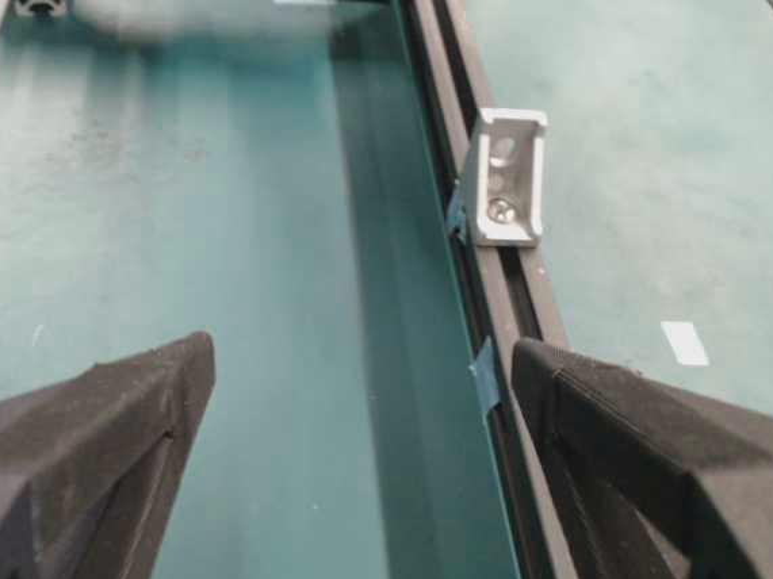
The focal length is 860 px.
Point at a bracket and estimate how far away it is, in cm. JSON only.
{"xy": [509, 180], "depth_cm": 25.4}
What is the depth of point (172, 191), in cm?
29.8
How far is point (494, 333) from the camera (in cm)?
22.3
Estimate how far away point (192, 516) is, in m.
0.219
